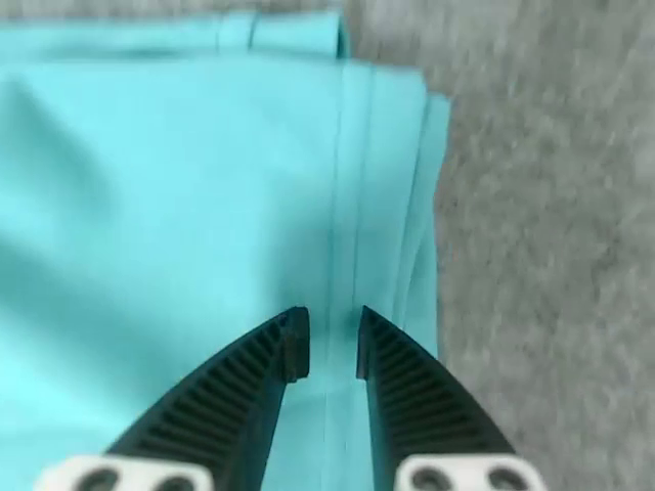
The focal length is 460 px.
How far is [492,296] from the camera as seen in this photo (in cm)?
14.0

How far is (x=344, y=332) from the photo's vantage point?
0.129 metres

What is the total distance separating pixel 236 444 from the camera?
3.30 inches

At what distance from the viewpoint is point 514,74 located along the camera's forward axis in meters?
0.127

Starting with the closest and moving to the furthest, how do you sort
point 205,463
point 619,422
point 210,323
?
1. point 205,463
2. point 210,323
3. point 619,422

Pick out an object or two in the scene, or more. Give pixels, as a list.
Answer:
- teal shirt [173,184]

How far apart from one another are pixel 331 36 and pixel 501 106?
0.166 ft

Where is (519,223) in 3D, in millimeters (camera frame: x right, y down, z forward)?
(53, -7, 136)

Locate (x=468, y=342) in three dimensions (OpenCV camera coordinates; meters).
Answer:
(0.040, 0.030, 0.142)

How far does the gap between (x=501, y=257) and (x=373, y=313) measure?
4.5cm

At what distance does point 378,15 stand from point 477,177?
0.169ft

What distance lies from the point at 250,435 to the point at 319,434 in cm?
5.3

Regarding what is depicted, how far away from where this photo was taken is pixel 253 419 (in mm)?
90

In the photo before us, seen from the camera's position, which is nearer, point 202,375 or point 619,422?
point 202,375

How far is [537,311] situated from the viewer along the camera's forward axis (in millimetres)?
141

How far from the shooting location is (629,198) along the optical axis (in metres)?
0.135

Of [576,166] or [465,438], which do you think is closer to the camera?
[465,438]

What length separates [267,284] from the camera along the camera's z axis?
0.125 metres
